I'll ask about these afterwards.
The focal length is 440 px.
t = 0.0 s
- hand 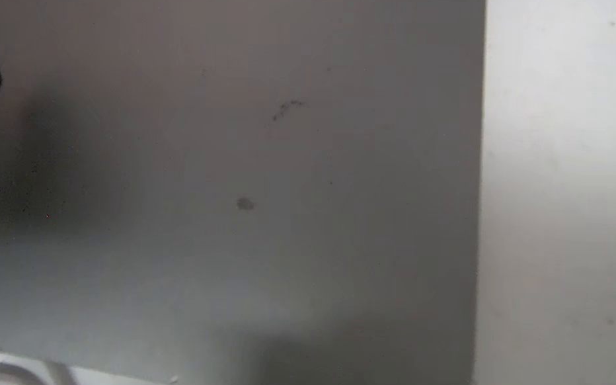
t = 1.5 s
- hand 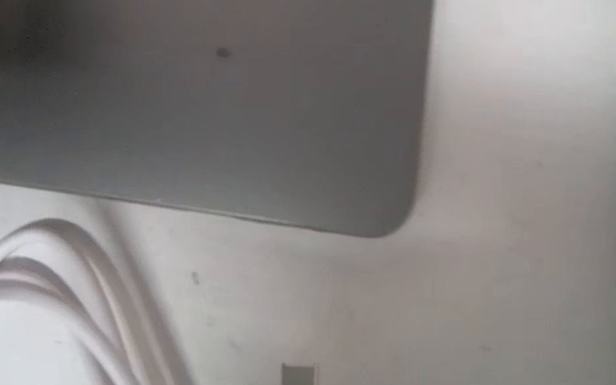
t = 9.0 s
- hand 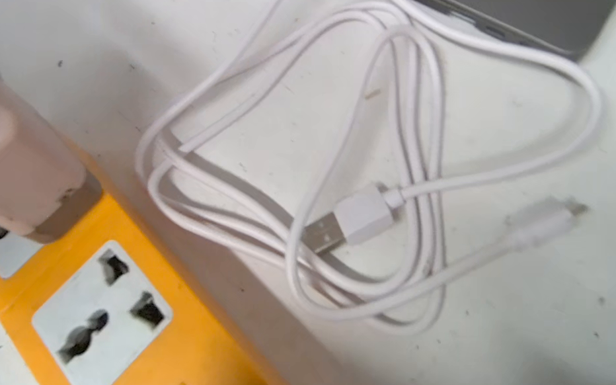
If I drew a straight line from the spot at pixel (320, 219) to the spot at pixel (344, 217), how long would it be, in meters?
0.009
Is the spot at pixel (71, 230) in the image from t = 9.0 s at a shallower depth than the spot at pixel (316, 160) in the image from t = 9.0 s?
Yes.
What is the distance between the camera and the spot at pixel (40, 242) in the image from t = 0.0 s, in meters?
0.098
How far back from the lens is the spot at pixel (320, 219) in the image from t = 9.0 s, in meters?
0.167
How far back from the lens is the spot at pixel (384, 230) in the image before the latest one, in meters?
0.104
